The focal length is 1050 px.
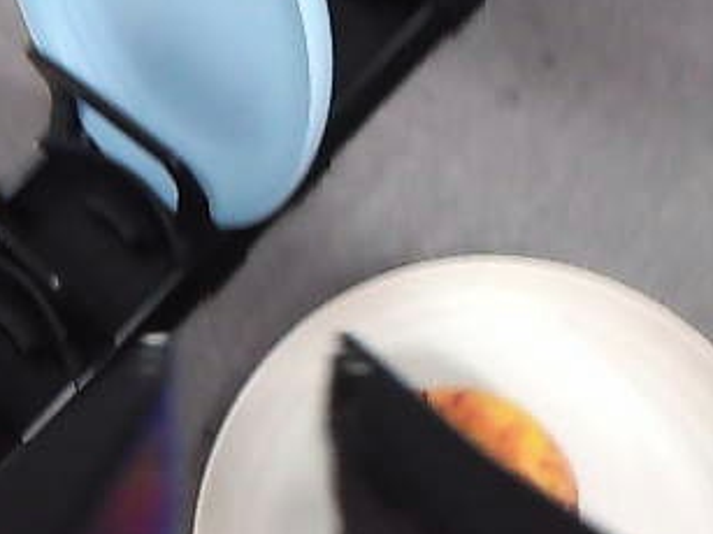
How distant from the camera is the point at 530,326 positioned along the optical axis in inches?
16.20

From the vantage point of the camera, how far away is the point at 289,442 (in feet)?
1.371

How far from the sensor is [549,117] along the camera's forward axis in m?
0.461

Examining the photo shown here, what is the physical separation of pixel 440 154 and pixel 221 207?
3.94 inches

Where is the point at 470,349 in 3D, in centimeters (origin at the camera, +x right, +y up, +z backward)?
(4.3, -3.1, -41.4)

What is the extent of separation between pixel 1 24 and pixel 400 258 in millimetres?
279

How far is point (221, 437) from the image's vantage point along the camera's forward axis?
416 millimetres

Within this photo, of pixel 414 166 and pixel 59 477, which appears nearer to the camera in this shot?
pixel 59 477

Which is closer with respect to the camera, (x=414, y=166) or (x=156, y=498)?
(x=156, y=498)

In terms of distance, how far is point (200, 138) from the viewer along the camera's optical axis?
0.439 m

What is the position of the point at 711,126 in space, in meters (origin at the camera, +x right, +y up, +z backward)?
(0.143, 0.058, -0.441)

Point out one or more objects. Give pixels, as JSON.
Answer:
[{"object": "apple", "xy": [505, 439]}]

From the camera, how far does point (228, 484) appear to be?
1.348 feet

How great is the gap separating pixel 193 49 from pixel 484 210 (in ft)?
0.456

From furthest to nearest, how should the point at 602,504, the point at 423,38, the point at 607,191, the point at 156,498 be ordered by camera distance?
the point at 423,38 → the point at 607,191 → the point at 602,504 → the point at 156,498

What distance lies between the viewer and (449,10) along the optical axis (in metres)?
0.474

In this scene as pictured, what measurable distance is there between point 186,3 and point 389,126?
11.0 centimetres

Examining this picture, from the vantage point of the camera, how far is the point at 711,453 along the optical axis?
0.383 m
